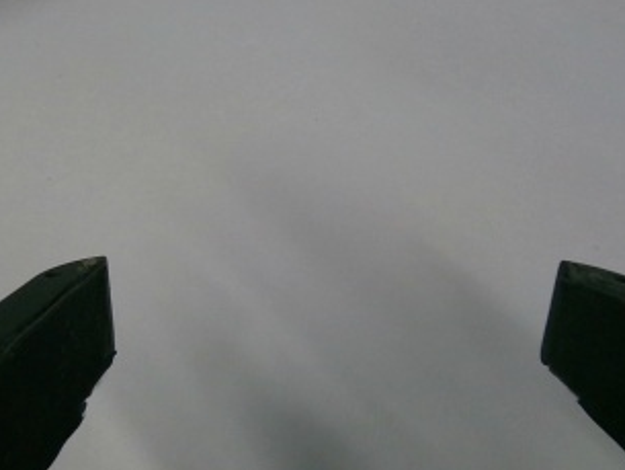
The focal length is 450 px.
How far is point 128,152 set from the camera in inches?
7.77

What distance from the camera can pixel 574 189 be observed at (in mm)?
189

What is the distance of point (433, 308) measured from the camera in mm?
159

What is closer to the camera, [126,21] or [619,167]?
[619,167]

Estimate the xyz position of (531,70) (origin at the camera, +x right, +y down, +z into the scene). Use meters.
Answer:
(0.110, -0.082, 0.231)

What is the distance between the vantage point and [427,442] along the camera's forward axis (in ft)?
0.441

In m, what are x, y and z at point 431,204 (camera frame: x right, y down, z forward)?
(0.048, -0.012, 0.184)

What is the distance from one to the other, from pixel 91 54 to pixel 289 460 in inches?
9.03

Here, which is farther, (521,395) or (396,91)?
(396,91)

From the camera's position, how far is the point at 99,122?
0.208 metres

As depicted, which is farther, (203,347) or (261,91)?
(261,91)

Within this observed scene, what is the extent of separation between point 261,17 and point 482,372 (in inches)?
8.66

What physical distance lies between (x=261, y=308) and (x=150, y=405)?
4.8 cm

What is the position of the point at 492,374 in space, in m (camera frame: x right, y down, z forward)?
(0.057, 0.045, 0.146)

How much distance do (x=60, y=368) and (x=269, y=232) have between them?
0.364 feet

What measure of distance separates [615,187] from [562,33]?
10.8 cm

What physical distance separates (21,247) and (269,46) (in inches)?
6.27

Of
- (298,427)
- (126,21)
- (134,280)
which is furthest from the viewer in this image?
(126,21)

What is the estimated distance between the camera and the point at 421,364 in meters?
0.147

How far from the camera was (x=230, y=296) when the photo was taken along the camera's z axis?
6.28 inches

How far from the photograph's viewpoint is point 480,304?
0.160 meters

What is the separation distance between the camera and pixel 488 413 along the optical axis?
0.139 m

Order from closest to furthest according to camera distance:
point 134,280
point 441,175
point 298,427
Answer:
point 298,427
point 134,280
point 441,175
